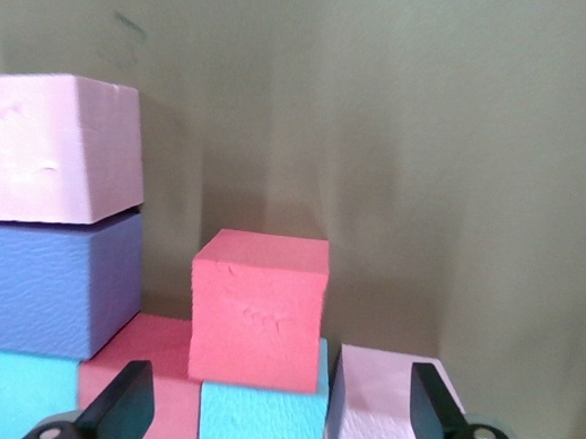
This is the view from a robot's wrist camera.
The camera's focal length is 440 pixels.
Tell me if the point at 44,261 is beyond 9 centimeters from the camera. Return a boolean. Answer: True
Tell me if the point at 544,384 is beyond 20 centimeters from the camera. Return a boolean. Answer: True
Tell me if the point at 2,204 is beyond 9 centimeters from the camera. Return a boolean. Answer: True
Tell me if the point at 171,27 is beyond 50 centimeters from the camera. Return a boolean. Answer: False
Tell me if the point at 449,409 is beyond 5 centimeters from the camera. Return a boolean. Answer: True
